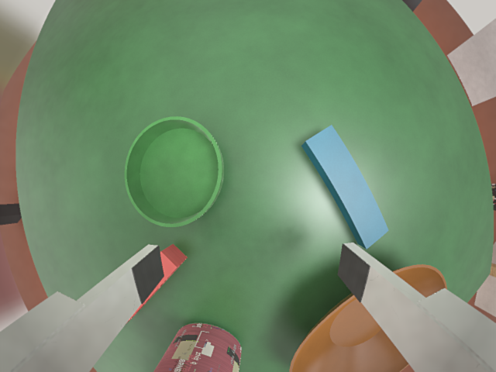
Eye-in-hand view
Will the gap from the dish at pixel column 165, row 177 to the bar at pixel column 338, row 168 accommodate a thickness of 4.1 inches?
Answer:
no
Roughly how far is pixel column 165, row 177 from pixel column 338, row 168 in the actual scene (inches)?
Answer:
5.2 inches
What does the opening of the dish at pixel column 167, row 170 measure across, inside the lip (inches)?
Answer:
3.0 inches
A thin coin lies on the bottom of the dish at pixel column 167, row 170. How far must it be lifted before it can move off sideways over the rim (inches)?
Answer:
0.7 inches
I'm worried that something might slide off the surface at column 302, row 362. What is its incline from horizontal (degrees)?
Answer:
48°
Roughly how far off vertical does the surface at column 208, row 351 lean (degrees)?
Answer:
0°
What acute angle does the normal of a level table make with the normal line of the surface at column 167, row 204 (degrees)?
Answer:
0°
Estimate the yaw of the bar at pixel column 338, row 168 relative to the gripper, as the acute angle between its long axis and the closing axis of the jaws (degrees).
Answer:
58°
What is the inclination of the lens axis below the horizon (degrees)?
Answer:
86°
